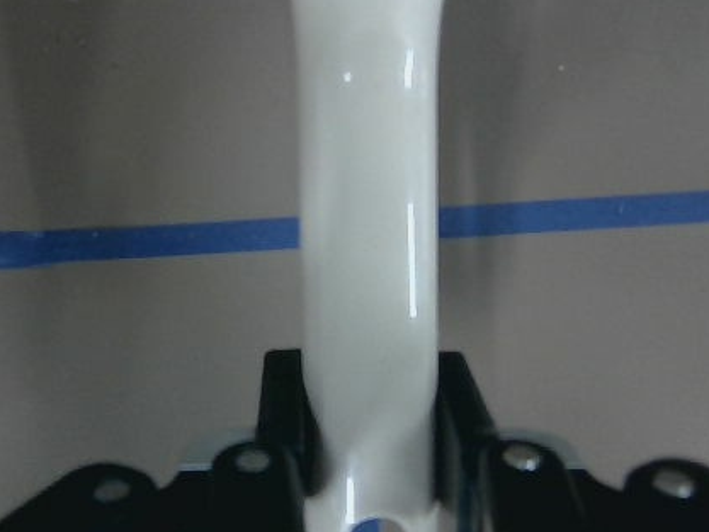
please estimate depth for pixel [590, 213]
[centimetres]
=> Roughly 22.3 centimetres from the viewpoint.
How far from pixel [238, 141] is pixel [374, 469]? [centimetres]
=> Looks like 9.7 centimetres.
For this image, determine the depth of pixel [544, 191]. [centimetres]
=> Roughly 21.8 centimetres.
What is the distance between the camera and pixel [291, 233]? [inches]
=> It's 8.6 inches away.
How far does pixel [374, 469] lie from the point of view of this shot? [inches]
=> That's 5.6 inches.
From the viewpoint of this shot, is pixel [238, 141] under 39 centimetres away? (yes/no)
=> yes
